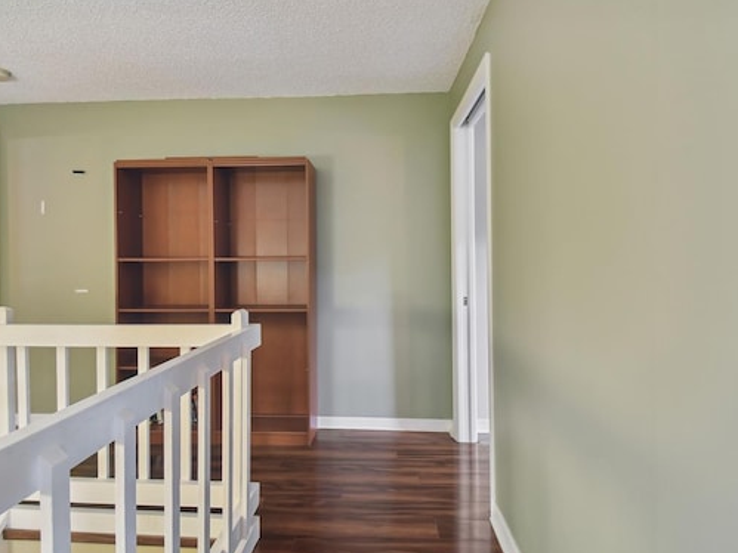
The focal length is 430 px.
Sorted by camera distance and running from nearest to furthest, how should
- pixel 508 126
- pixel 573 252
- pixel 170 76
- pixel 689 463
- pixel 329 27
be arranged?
pixel 689 463, pixel 573 252, pixel 508 126, pixel 329 27, pixel 170 76

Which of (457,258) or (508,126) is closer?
(508,126)

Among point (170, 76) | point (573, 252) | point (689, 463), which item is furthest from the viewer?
point (170, 76)

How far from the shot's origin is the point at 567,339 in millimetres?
1221

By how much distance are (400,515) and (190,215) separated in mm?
2357

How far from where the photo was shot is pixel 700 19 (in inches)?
27.1

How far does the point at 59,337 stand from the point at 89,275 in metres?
1.52

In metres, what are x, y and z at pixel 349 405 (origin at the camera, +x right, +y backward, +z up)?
(-0.14, -3.04, -0.92)

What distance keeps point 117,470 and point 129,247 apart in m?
2.40

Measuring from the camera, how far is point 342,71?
2.64 m

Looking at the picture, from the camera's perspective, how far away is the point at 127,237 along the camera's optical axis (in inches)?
114

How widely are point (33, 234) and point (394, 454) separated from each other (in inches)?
120

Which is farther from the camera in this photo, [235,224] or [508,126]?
[235,224]

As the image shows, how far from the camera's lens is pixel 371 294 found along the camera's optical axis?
9.92 feet

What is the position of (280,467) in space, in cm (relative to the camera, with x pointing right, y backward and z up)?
(-51, -246, -111)

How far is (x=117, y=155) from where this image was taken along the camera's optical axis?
122 inches

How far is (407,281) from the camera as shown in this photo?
119 inches

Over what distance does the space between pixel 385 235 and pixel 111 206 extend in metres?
2.03

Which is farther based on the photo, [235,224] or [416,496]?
[235,224]

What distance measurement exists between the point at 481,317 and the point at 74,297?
9.70 ft

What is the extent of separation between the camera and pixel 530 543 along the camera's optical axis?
4.93 ft

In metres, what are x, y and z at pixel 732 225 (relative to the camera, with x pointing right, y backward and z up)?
(0.54, -0.64, 0.08)

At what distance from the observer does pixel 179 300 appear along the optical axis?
10.1 feet
